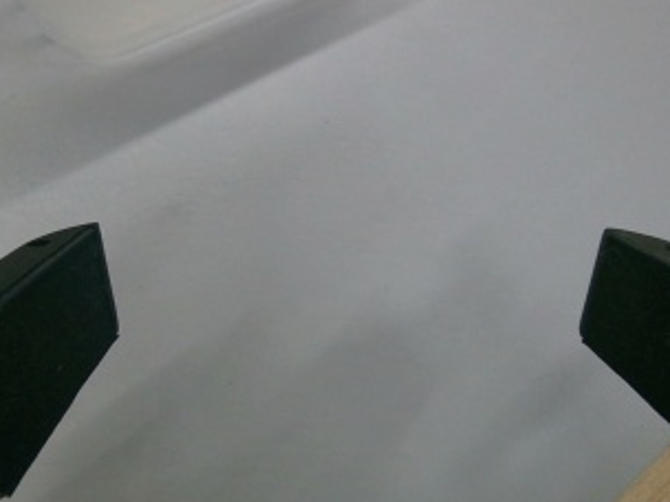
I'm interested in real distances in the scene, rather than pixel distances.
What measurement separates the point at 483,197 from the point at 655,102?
0.085 m

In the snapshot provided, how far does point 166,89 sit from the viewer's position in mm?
167

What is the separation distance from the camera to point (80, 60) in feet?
0.560

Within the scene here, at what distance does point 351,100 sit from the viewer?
0.170 m

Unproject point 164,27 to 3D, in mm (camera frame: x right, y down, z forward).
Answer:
(-66, -86, 181)

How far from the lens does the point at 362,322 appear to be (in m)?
0.132

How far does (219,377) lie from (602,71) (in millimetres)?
178

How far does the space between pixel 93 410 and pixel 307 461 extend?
0.054 meters

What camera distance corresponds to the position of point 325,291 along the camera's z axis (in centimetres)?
13.5

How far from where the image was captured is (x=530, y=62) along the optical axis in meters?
0.185

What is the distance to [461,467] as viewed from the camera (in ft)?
0.381

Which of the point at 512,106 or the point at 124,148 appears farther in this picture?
the point at 512,106

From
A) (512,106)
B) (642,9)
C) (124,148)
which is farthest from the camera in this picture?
(642,9)

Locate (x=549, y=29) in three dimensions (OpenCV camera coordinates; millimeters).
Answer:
(86, -89, 195)

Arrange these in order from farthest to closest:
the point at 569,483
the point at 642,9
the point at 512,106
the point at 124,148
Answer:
the point at 642,9 → the point at 512,106 → the point at 124,148 → the point at 569,483

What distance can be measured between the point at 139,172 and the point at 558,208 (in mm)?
133

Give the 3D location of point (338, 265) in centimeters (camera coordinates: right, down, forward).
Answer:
(0.1, 0.4, 13.9)

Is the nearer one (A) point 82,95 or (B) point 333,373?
(B) point 333,373

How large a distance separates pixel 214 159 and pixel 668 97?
16.8cm

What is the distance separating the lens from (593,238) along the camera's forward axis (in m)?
0.150

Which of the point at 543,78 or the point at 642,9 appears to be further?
the point at 642,9

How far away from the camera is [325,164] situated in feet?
0.511

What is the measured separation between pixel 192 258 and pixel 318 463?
0.215ft
